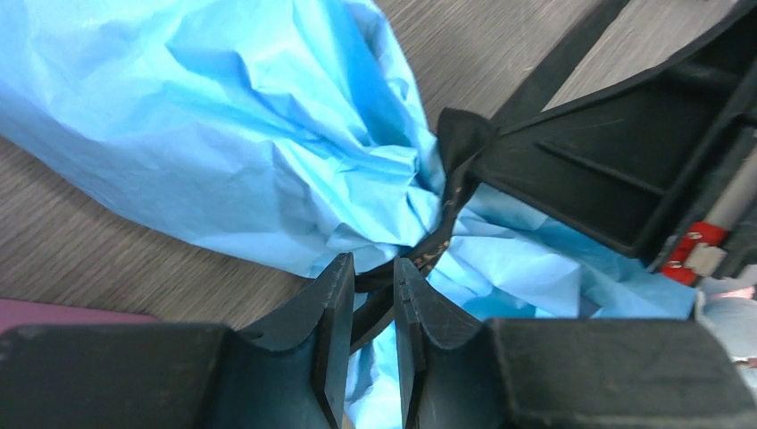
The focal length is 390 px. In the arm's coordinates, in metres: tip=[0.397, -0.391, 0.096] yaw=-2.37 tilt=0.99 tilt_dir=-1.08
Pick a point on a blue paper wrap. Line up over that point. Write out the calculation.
Blue paper wrap: at (224, 112)
Spot straight below the gripper: (369, 262)
Offset right in the image ≈ -0.054 m
Offset up in the image ≈ 0.052 m
Image right, in the arm's axes = (cos(yaw), sin(yaw)) = (cos(-2.37), sin(-2.37)) = (-0.717, -0.697)
Image up, in the arm's axes = (-sin(yaw), cos(yaw)) = (0.697, -0.717)
Move = offset right × image right + offset up × image up = -0.054 × (-0.717, -0.697) + 0.052 × (0.697, -0.717) = (0.075, 0.000) m
New position = tip + move = (0.397, -0.391) + (0.075, 0.000) = (0.472, -0.391) m
Distance to move = √(0.075² + 0.000²) = 0.075 m
Lined up already (within 0.02 m)? 0.075 ≥ 0.02, so no
